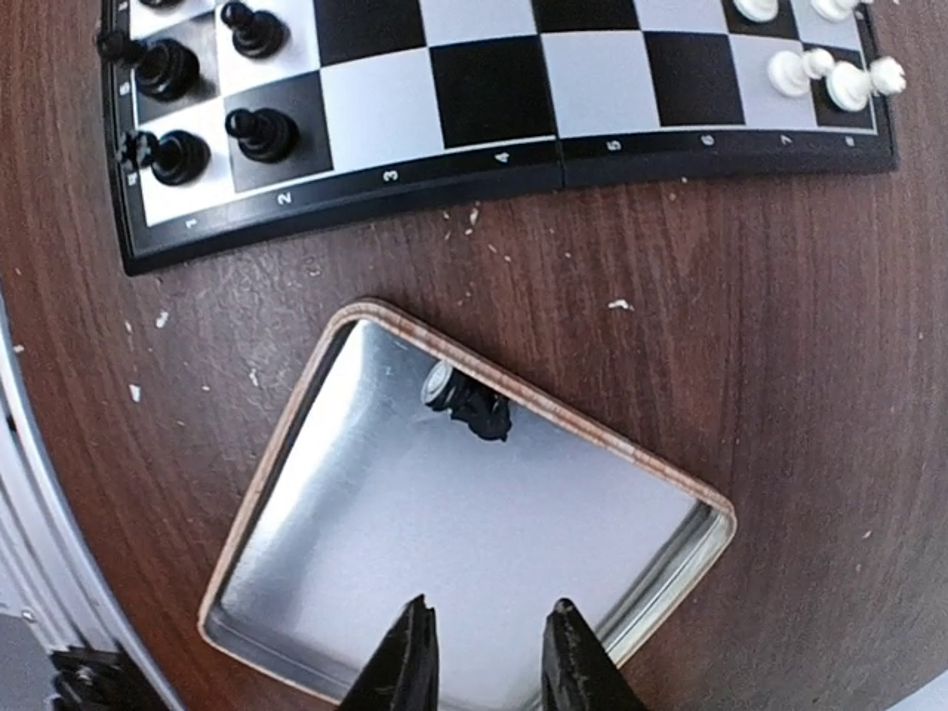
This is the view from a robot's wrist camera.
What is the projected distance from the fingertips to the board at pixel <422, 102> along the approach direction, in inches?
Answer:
3.3
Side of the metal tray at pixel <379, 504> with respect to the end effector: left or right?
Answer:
left
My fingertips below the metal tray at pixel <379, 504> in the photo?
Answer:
Yes
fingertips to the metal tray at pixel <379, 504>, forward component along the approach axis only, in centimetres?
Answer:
7.4
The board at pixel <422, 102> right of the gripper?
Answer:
No
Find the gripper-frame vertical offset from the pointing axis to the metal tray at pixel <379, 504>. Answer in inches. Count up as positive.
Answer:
-1.3
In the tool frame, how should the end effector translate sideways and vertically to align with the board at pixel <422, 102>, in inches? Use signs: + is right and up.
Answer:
(-0.7, 3.9)
